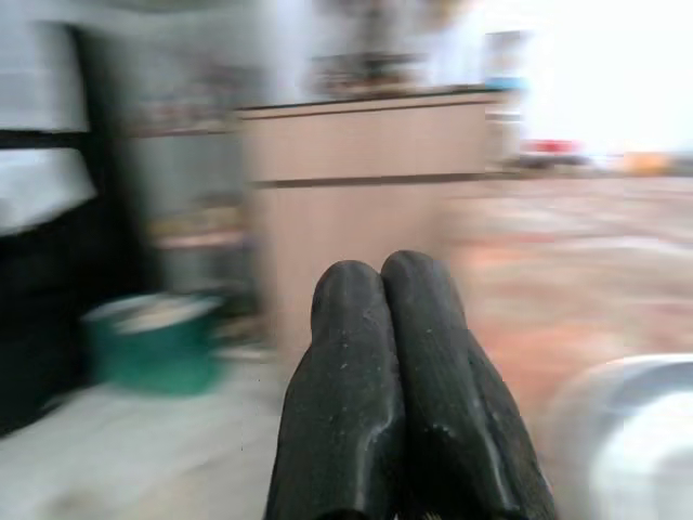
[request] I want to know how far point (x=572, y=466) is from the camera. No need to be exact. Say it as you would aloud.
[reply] Twenty centimetres
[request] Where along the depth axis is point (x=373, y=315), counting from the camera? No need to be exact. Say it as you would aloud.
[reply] Seven centimetres
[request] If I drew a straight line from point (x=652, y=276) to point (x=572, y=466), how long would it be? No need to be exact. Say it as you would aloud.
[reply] Thirty-two centimetres
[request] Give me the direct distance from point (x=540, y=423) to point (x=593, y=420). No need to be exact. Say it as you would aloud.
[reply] Four centimetres
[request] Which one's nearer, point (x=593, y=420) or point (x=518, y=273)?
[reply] Point (x=593, y=420)
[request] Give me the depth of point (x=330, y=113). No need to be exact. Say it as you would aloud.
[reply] Ninety-six centimetres
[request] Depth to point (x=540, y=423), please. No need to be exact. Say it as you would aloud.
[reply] Twenty-four centimetres
